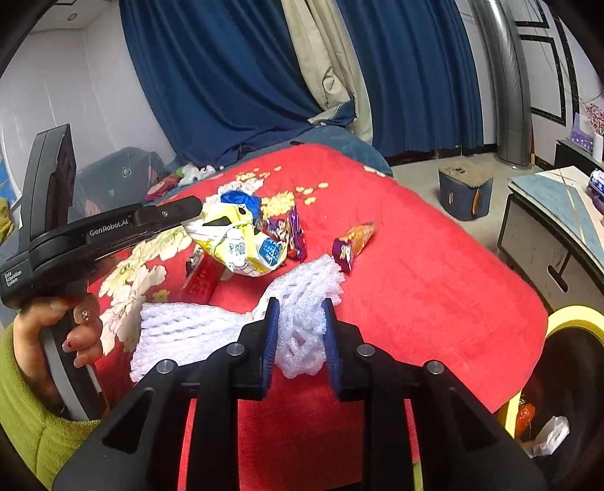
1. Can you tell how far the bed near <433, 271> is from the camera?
18.6 cm
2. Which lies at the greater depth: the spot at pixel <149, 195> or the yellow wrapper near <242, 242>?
the spot at pixel <149, 195>
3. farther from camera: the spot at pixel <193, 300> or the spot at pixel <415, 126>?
the spot at pixel <415, 126>
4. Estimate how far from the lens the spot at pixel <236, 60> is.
121.4 cm
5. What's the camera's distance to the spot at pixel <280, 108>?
147.5 cm
